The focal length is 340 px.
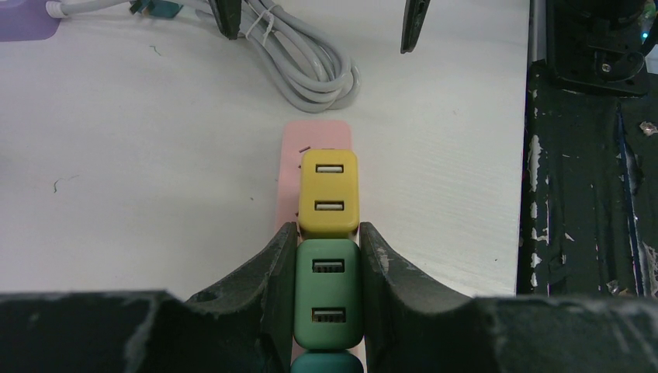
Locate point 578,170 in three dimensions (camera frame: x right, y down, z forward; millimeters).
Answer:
(169, -12, 231)

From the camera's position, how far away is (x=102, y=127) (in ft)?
0.823

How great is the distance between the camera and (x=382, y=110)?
0.256 m

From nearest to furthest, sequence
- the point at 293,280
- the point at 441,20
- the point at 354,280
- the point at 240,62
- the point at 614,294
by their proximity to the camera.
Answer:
the point at 293,280 < the point at 354,280 < the point at 614,294 < the point at 240,62 < the point at 441,20

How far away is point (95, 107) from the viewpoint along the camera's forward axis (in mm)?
260

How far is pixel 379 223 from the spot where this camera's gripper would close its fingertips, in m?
0.073

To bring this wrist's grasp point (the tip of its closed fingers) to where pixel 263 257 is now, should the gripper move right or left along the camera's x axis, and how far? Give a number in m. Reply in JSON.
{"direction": "left", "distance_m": 0.019}

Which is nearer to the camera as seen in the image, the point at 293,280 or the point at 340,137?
the point at 293,280

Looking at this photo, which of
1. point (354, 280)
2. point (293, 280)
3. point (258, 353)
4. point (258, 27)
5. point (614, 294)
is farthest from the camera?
point (258, 27)

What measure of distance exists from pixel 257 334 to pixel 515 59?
1.011 ft

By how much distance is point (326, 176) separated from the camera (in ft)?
0.482

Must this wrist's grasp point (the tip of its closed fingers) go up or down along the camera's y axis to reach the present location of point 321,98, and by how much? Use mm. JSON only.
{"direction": "up", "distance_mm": 82}

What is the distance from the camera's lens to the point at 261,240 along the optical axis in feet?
0.691

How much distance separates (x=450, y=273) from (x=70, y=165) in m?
0.268

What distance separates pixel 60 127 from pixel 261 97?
152 mm

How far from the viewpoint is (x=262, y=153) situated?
24.0cm

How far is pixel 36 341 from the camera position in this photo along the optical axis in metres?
0.032

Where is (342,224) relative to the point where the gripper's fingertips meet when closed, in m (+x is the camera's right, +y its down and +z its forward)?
(0.005, -0.003, -0.013)

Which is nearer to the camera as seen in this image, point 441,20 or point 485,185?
point 485,185

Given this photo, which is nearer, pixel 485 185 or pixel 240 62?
pixel 485 185

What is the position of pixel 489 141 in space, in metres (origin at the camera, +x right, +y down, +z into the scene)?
(0.113, -0.034, 0.244)

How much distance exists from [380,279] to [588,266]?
0.607 feet

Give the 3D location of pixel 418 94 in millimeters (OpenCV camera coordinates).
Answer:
(66, -73, 264)

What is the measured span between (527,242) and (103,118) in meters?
0.313

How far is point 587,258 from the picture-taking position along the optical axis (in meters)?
0.203

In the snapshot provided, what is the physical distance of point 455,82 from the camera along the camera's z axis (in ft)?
0.883

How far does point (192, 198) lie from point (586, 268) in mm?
251
